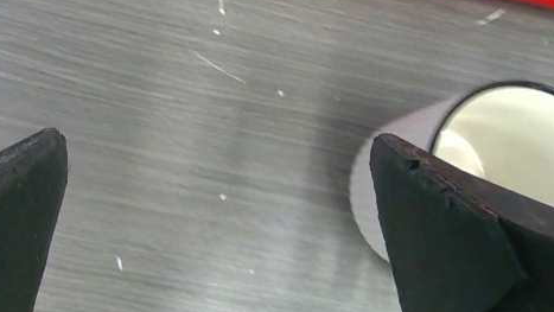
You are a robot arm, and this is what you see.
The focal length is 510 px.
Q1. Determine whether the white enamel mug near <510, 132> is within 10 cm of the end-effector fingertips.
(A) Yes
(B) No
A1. (B)

